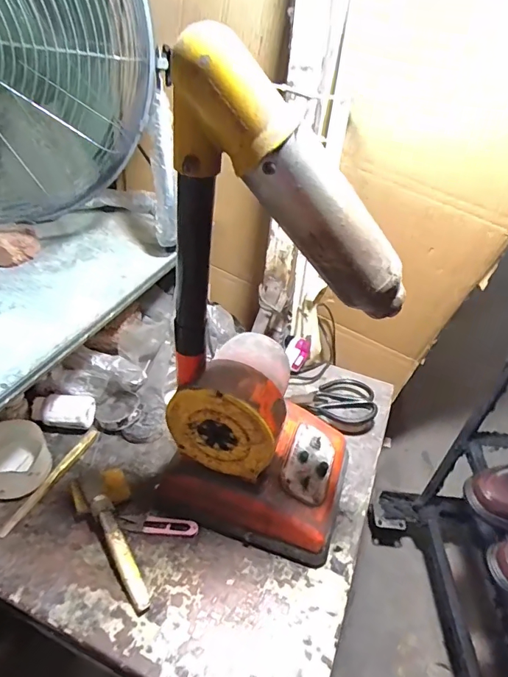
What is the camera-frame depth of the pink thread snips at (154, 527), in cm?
57.1
